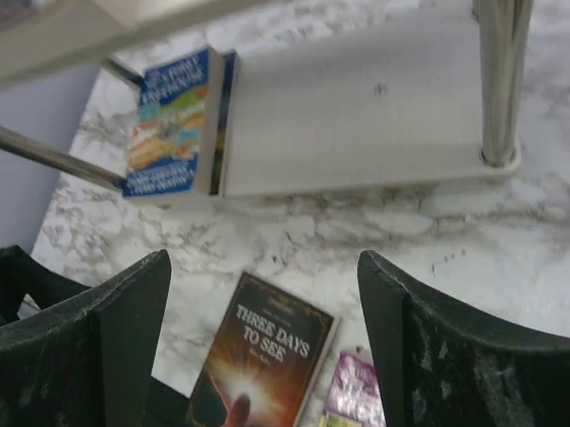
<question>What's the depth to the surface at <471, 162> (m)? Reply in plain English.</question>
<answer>The distance from the camera to the surface at <471, 162> is 0.383 m.</answer>
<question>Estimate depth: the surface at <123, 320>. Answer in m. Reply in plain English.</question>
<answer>In this image, the depth of the surface at <123, 320> is roughly 0.105 m.</answer>
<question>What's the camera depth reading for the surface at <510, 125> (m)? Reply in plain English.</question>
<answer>The distance between the lens and the surface at <510, 125> is 0.297 m.</answer>
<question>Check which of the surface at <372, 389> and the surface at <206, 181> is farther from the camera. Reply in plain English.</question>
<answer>Of the surface at <372, 389> and the surface at <206, 181>, the one sitting further away is the surface at <206, 181>.</answer>
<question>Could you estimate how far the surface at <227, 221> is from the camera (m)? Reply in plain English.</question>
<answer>Seen from the camera, the surface at <227, 221> lies at a depth of 0.571 m.</answer>
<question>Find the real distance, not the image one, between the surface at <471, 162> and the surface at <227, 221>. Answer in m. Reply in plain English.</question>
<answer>From the surface at <471, 162> to the surface at <227, 221> it is 0.328 m.</answer>
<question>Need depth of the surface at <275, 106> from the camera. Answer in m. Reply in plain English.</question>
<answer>The estimated depth of the surface at <275, 106> from the camera is 0.501 m.</answer>
